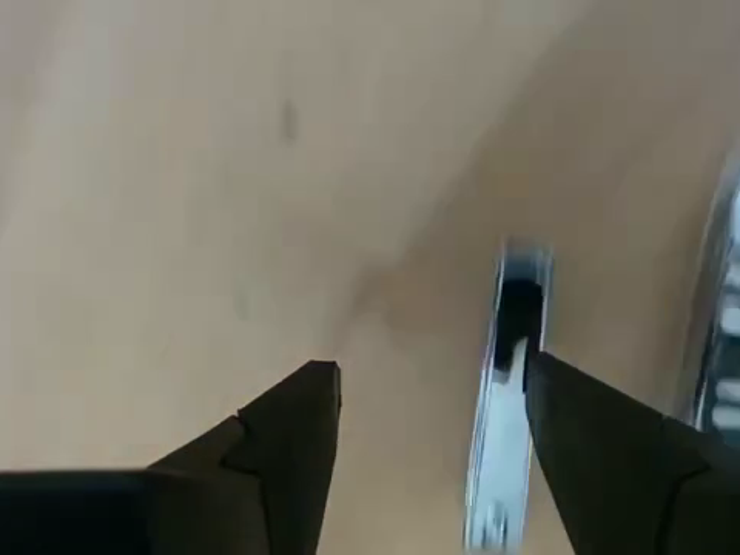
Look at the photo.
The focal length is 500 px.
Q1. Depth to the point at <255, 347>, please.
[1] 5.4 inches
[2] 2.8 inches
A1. 1

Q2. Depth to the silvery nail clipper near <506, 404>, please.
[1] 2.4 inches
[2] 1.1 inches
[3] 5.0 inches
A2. 3

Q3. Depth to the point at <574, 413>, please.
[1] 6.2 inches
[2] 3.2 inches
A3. 2

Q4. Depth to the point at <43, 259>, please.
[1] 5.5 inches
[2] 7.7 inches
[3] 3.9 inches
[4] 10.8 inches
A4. 1

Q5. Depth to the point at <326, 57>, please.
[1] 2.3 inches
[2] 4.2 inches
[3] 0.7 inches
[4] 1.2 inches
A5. 2

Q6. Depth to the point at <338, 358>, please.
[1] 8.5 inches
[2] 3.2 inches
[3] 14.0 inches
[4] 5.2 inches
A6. 4

